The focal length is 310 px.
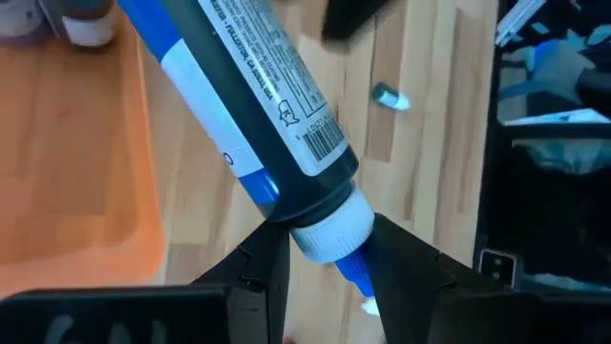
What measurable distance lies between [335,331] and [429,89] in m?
0.302

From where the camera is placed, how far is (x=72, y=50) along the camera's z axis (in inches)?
7.76

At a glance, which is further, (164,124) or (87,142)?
(164,124)

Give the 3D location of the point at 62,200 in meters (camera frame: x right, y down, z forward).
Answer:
(-0.158, 0.016, 0.196)

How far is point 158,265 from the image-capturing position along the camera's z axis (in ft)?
0.752

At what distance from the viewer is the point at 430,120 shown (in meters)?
0.385

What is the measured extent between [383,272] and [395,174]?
0.284 metres

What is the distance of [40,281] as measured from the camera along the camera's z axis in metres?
0.194

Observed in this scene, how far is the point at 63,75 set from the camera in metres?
0.195

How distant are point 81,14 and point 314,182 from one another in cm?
17.8

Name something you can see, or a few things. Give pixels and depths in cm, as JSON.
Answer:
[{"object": "blue-and-white label", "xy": [212, 103], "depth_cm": 7.9}]

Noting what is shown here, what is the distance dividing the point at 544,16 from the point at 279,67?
0.705 meters

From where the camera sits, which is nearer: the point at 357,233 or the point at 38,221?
the point at 357,233

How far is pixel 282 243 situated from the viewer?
0.080 m

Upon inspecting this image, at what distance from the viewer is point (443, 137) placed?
40.0 centimetres

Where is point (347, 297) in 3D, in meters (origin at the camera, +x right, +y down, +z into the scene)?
(0.042, 0.129, 0.325)

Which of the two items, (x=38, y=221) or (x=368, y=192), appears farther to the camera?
(x=368, y=192)

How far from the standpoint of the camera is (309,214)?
0.088 metres
